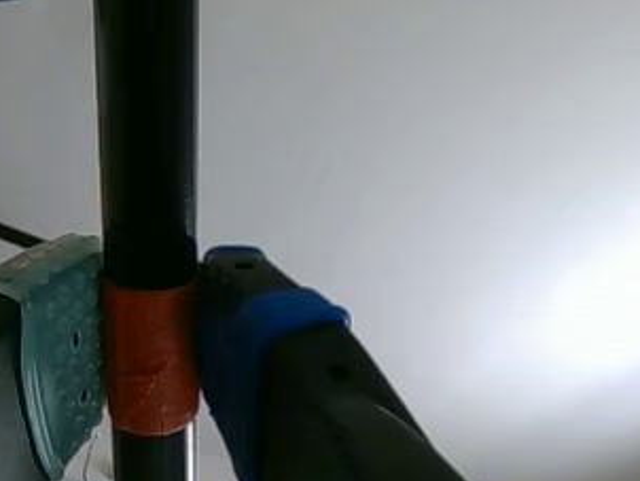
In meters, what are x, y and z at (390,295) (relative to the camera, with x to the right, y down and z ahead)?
(0.148, 0.118, 1.803)

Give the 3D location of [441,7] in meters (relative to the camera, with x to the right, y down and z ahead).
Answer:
(0.174, -0.339, 1.231)

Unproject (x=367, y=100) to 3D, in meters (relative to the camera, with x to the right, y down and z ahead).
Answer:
(0.075, -0.230, 1.381)

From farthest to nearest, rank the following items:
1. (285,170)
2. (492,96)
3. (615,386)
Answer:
(615,386)
(285,170)
(492,96)

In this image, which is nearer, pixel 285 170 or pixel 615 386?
pixel 285 170

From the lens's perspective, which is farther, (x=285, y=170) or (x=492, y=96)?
(x=285, y=170)

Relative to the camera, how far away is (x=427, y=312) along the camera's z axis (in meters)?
1.84

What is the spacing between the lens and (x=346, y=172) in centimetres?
152.1

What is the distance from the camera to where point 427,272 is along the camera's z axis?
1729 mm

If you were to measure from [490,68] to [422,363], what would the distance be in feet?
2.91

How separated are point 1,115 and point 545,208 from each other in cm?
100.4

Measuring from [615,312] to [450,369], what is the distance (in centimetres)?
41.9

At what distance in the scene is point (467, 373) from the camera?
201.0cm

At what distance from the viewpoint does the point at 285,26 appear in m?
1.28

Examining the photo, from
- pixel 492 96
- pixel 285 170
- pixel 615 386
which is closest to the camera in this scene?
pixel 492 96

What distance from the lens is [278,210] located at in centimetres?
162.3

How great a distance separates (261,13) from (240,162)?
1.104 ft

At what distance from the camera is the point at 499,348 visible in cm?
191.1

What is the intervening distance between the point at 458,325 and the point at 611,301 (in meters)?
0.32

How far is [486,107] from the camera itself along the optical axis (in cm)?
137.2

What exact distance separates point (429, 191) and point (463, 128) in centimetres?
16.8

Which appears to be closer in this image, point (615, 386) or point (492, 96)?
point (492, 96)

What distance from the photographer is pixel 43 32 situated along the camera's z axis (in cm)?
131.7
